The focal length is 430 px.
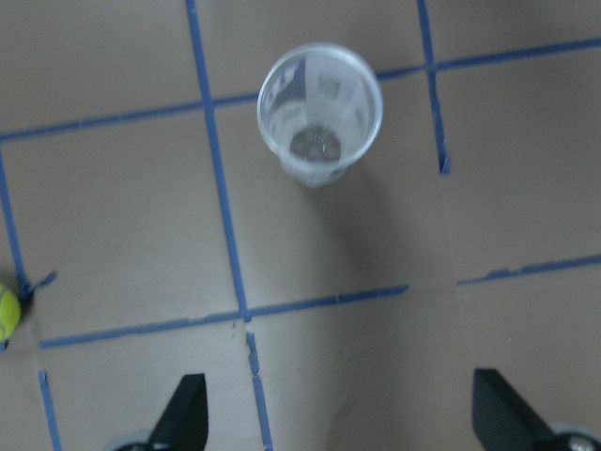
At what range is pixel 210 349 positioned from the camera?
48.8 centimetres

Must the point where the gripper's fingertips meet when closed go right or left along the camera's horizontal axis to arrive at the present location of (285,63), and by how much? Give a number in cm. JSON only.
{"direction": "left", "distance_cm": 2.5}

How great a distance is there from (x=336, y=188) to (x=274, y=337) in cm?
18.0

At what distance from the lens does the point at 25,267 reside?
0.48 meters

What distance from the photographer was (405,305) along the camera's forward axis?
0.48m

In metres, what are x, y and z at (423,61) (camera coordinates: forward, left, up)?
(0.467, -0.127, 0.175)

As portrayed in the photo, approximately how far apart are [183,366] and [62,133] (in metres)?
0.29

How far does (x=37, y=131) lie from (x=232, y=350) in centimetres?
32.4

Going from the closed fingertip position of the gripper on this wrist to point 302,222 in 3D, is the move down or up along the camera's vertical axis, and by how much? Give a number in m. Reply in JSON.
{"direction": "up", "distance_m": 0.061}

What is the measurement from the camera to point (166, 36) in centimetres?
46.7

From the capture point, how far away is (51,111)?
47.3 cm

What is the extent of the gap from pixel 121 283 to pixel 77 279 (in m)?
0.05

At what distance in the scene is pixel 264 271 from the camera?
1.581ft

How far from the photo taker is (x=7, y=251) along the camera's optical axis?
482mm

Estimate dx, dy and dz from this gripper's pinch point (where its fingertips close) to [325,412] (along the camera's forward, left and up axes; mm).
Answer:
(330, -12, -153)

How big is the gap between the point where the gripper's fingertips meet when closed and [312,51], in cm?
22.1

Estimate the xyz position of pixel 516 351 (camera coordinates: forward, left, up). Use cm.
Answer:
(48.5, -23.7, -14.2)

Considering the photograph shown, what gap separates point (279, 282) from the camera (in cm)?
48.2

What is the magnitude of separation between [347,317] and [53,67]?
42.2cm

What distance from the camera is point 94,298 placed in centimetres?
48.5

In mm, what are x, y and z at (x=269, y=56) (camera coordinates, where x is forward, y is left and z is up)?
(467, 38, 181)

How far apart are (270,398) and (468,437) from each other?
22.8 cm
